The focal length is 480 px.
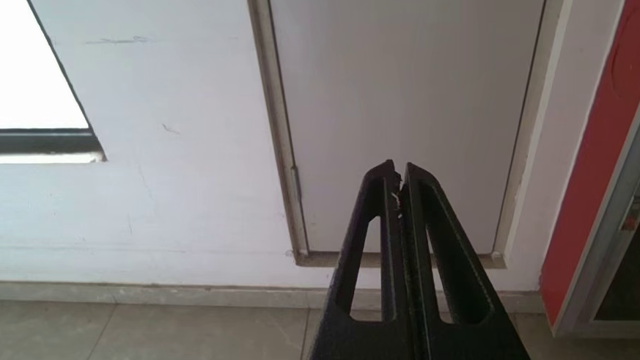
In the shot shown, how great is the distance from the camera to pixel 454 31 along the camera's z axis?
903 millimetres

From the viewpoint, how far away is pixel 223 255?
134.3 cm

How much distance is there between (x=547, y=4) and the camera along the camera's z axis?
853 mm

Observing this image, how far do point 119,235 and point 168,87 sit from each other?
0.523 m

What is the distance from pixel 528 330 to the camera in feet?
4.176

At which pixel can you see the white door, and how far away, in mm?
[407,76], 972 mm

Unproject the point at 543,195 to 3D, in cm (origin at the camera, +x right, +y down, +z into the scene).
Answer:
(52.2, 3.5, 107.2)

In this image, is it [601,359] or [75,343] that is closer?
[601,359]

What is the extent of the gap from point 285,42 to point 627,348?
1175 millimetres

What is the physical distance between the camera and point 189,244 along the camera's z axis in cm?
133.3

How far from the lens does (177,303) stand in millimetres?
1458

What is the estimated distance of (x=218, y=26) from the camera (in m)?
0.927

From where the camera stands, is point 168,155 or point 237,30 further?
point 168,155

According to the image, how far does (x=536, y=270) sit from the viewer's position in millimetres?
1225

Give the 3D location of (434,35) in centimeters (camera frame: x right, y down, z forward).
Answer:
(22.1, -27.7, 91.2)

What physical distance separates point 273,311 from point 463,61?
2.943 feet

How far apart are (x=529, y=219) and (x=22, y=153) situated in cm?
124.7

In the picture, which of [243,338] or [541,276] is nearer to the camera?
[541,276]
